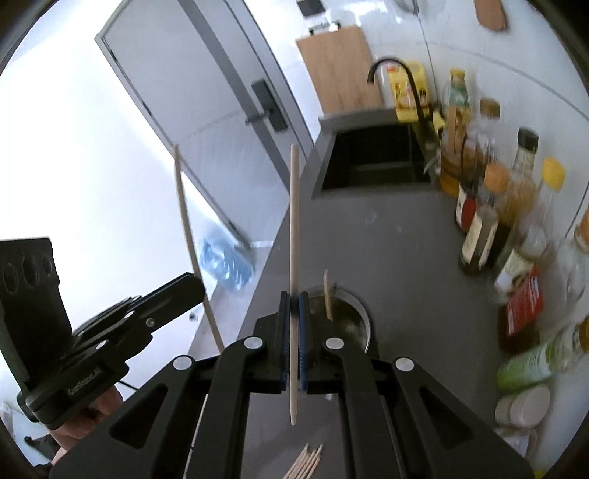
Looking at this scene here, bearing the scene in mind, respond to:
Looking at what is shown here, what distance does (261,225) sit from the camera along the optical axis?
168.0 cm

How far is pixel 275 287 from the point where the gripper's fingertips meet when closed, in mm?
338

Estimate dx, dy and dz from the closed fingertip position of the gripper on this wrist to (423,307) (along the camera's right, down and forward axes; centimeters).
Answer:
(21.3, 6.6, 18.4)

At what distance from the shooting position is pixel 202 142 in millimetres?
1163

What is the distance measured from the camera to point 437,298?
31.0 centimetres

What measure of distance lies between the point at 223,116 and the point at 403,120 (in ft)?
2.84

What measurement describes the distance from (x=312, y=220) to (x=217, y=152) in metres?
0.96

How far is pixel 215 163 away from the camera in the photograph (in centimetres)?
128.1

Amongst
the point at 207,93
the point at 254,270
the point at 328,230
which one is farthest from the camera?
the point at 254,270

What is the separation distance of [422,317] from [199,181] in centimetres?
151.8

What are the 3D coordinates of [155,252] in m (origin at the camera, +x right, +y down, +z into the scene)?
(-0.877, 0.051, 1.270)

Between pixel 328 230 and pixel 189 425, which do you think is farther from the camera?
pixel 328 230

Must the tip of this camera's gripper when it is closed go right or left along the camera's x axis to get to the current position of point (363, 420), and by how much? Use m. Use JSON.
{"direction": "right", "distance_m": 0.018}

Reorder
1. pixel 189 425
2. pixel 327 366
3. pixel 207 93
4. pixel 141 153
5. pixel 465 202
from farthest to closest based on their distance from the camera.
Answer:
pixel 141 153
pixel 207 93
pixel 465 202
pixel 327 366
pixel 189 425

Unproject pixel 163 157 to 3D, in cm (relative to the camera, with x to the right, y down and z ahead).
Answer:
(-85.3, -57.4, 125.0)

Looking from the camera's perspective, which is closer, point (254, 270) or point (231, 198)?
point (231, 198)

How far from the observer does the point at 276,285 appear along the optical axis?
46.4 centimetres

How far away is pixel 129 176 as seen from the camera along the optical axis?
1058 millimetres

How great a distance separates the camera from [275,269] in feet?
1.62

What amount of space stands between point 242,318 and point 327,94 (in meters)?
1.45

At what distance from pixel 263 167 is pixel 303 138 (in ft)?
1.07

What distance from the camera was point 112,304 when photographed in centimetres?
98.6

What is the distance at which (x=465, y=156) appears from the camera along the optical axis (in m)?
0.28

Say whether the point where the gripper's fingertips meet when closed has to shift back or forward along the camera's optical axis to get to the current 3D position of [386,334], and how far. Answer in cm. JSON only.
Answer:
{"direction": "forward", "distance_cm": 18.5}

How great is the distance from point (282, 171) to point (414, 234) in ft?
3.11

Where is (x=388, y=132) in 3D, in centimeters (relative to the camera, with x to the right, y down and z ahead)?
(38.1, -44.0, 75.5)

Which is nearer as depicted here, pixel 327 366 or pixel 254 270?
pixel 327 366
